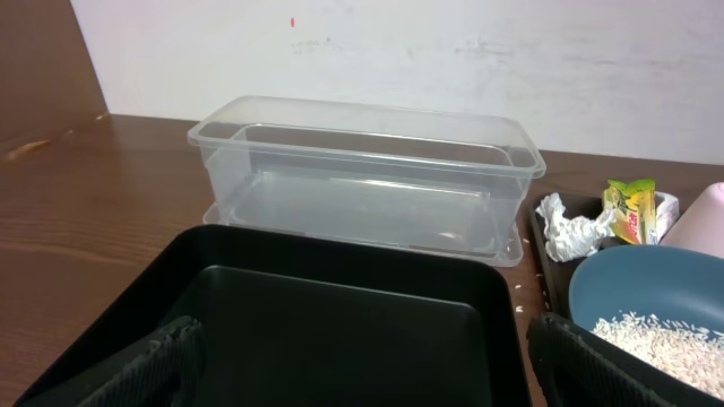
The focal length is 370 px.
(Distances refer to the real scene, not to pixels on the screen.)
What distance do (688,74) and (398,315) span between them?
1.813 feet

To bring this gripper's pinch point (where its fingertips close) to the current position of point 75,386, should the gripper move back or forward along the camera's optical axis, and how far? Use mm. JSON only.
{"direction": "back", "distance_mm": 36}

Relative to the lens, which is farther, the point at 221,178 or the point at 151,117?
the point at 151,117

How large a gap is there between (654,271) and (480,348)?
168mm

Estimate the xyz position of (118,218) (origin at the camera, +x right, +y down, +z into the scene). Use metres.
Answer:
(-0.266, 0.016, 0.393)

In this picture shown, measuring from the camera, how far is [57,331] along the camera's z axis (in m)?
0.273

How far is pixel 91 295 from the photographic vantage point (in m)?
0.303

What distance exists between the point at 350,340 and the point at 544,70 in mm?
481

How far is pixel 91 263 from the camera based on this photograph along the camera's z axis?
1.095 ft

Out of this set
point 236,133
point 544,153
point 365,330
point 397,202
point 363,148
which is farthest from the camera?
point 544,153

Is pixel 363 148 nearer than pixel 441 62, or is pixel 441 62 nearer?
pixel 363 148

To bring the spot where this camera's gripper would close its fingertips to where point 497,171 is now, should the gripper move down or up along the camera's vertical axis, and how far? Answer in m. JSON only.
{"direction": "up", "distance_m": 0.061}

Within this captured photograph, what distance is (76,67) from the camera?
597 mm

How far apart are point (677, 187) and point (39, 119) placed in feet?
3.044

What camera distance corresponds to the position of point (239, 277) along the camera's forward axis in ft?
1.059

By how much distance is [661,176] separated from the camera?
0.523 metres

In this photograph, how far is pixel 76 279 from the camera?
31.7cm

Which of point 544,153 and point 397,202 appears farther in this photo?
point 544,153

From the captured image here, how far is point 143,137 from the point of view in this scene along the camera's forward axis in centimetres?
57.5

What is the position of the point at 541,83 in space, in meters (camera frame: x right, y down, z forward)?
(0.262, -0.180, 0.543)

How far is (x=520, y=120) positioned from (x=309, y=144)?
344 mm

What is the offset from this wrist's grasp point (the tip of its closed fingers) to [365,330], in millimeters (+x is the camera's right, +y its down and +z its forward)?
(2, 63, 185)

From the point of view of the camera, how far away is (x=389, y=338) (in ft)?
0.903

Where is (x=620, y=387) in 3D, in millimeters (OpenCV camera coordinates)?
(45, 32, 64)

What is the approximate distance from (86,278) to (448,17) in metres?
0.524

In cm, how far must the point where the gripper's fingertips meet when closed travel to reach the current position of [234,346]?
20.5

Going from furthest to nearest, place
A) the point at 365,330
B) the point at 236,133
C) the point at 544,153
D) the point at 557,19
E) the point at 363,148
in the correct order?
1. the point at 544,153
2. the point at 557,19
3. the point at 363,148
4. the point at 236,133
5. the point at 365,330
